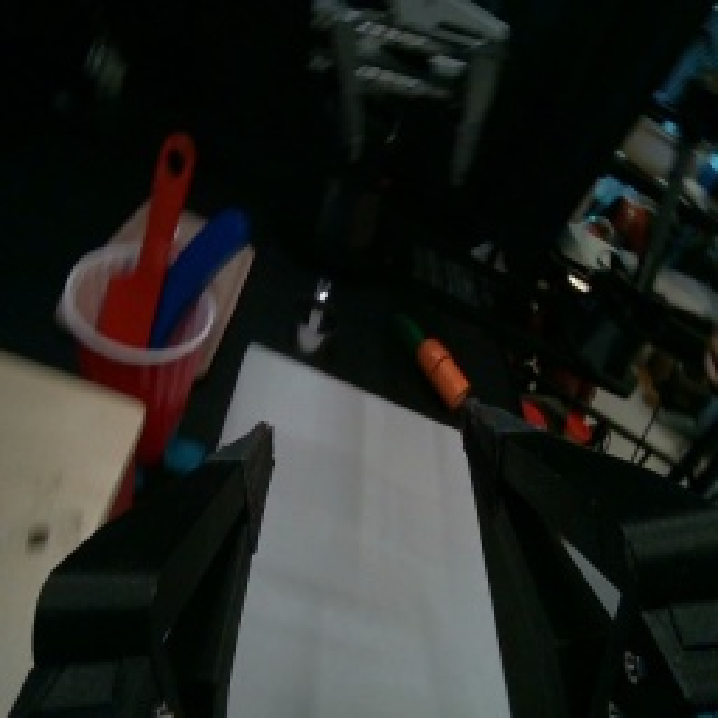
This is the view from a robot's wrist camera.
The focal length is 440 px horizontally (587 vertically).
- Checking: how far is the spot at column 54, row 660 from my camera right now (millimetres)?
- 68 mm
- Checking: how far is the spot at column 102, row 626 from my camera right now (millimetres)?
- 68 mm
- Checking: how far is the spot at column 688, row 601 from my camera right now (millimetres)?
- 72 mm
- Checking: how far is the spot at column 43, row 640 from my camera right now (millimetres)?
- 68 mm
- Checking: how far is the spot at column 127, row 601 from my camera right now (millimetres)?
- 69 mm
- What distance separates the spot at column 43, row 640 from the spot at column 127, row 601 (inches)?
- 0.5 in
